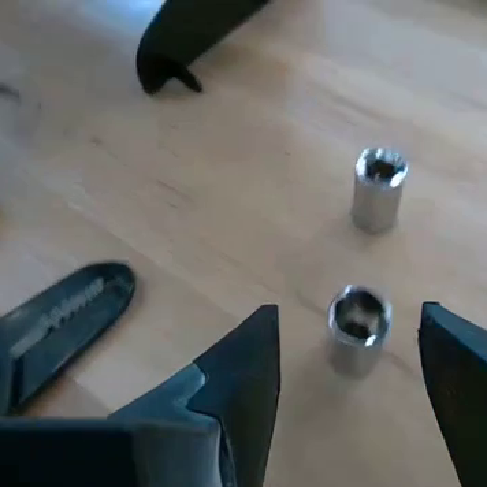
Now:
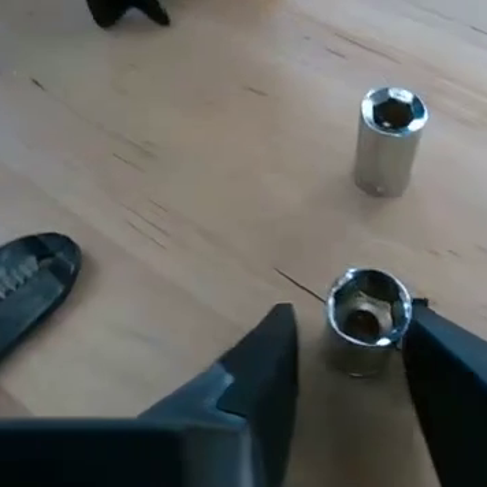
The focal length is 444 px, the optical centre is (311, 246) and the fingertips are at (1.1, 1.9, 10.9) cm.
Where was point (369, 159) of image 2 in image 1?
[364, 205]
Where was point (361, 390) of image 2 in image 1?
[356, 386]
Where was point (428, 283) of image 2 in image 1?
[413, 301]
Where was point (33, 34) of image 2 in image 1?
[92, 101]
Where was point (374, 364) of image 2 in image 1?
[365, 365]
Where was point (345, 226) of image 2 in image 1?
[345, 256]
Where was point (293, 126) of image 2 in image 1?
[303, 177]
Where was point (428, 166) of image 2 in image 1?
[413, 207]
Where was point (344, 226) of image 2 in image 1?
[344, 256]
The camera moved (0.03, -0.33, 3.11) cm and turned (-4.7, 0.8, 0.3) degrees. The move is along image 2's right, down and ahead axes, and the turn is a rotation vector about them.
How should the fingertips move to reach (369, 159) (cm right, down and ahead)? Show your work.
Same point in image 1: (364, 205)
Lens distortion: small, but the point shifts too little to triangulate reliably
Estimated depth ≈ 11.8 cm
Right of the camera = (x - centre x) · depth / focal length = (369 - 311) · 11.8 / 444 = 1.5 cm
Down from the camera = (y - centre y) · depth / focal length = (159 - 246) · 11.8 / 444 = -2.3 cm
Offset = (right, down, depth) - fingertips = (1.5, -2.3, 11.8) - (1.1, 1.9, 10.9) = (0.4, -4.2, 0.9) cm
Between the fingers? no
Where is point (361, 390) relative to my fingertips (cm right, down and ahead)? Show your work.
Same point in image 1: (356, 386)
Lens distortion: small
Corrected for the turn = (356, 386) rotated by (4.7, -0.8, -0.3) degrees = (349, 347)
Disparity in y = 347 - 390 = -43 px
Pixels from centre = 347 - 246 = 101 px
Depth = (focal length · move down - pixels from centre · move ahead) / disparity = (444 · (-0.33) - 101 · 3.11) / (-43) = (-146.52 - 314.11) / (-43) = -460.63 / (-43) = 10.7 cm
Right of the camera = (x - centre x) · depth / focal length = (361 - 311) · 10.7 / 444 = 1.2 cm
Down from the camera = (y - centre y) · depth / focal length = (390 - 246) · 10.7 / 444 = 3.5 cm
Offset = (right, down, depth) - fingertips = (1.2, 3.5, 10.7) - (1.1, 1.9, 10.9) = (0.1, 1.6, -0.2) cm
Between the fingers? maybe
